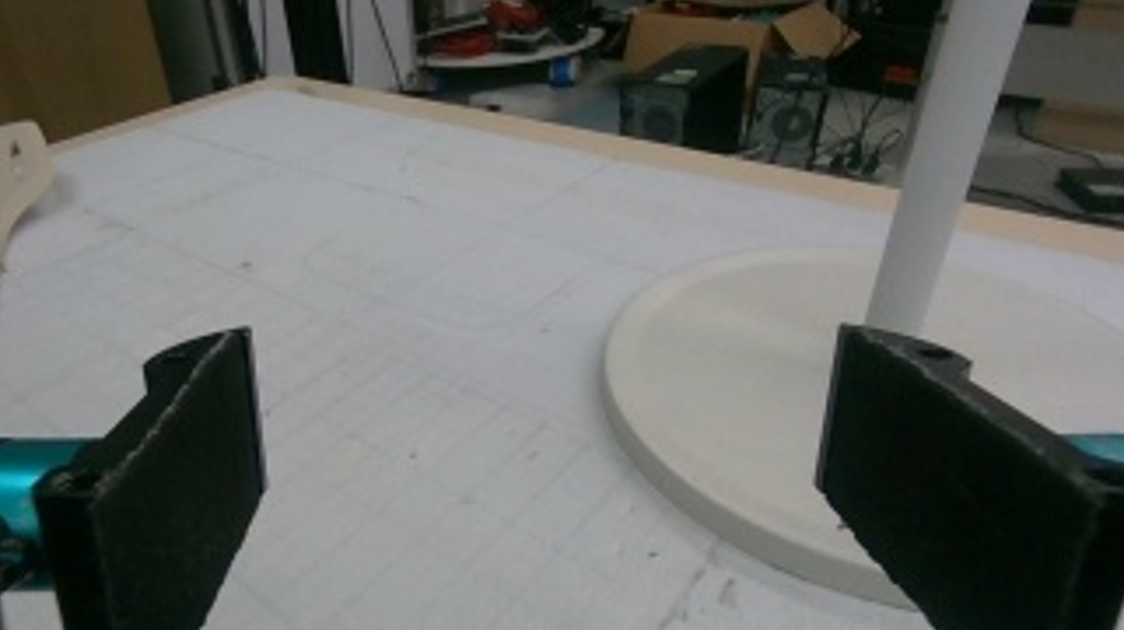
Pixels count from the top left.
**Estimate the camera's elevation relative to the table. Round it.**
around 0.19 m

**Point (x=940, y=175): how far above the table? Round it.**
around 0.09 m

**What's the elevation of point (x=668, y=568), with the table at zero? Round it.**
around 0.00 m

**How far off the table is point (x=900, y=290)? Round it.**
around 0.05 m

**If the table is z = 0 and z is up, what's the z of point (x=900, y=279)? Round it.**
around 0.05 m

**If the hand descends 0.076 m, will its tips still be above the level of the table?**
yes

